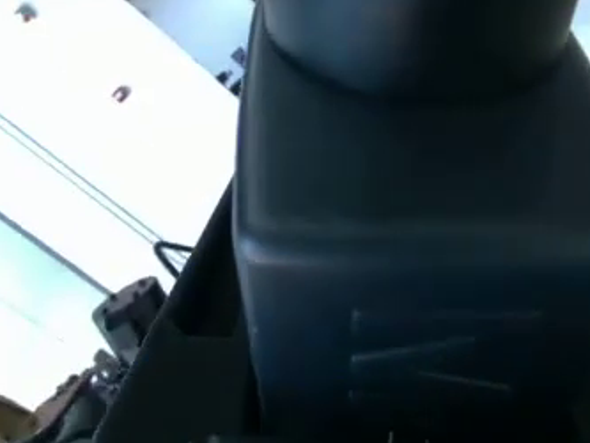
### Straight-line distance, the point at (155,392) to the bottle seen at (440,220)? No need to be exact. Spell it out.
four centimetres

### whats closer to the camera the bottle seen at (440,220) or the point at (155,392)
the bottle seen at (440,220)

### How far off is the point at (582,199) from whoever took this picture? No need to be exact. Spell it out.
five centimetres

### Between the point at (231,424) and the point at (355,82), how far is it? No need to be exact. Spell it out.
four centimetres

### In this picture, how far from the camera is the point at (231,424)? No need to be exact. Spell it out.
seven centimetres

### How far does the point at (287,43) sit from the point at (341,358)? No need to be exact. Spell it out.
three centimetres

